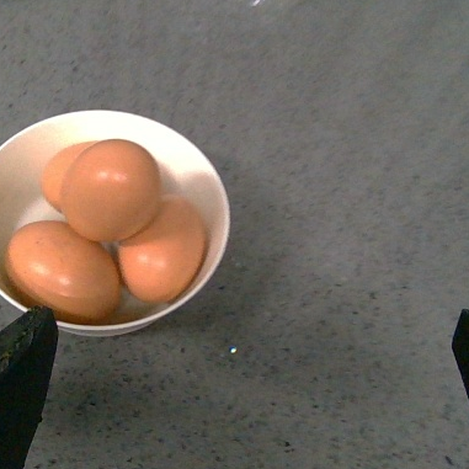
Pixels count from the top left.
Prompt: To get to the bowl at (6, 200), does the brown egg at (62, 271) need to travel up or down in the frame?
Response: Up

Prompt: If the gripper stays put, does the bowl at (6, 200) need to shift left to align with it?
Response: Nope

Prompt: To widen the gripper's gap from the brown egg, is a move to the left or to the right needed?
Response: Right

